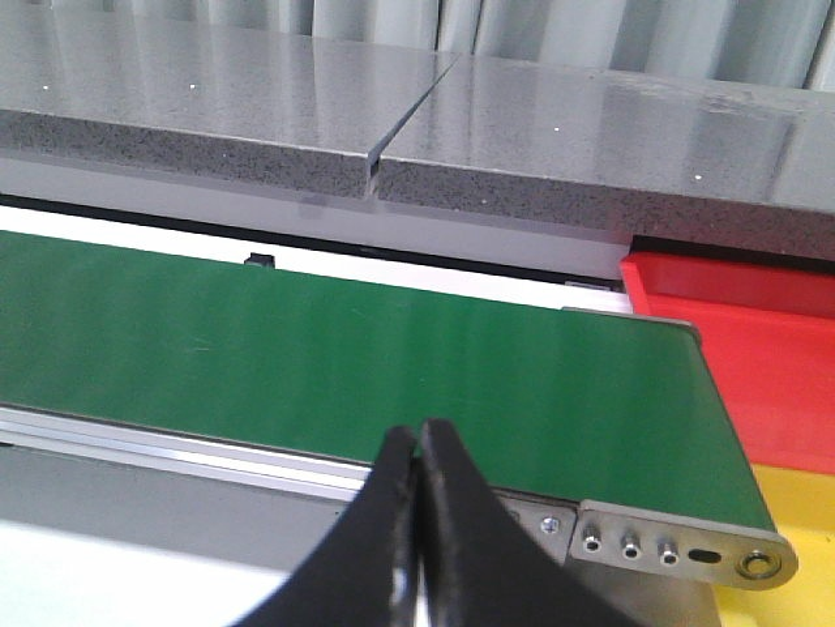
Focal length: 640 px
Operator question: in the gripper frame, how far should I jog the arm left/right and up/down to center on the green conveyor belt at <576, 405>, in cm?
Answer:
Right 7.1 centimetres / down 8.1 centimetres
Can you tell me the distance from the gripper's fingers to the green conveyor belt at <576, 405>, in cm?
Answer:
Roughly 19.8 centimetres
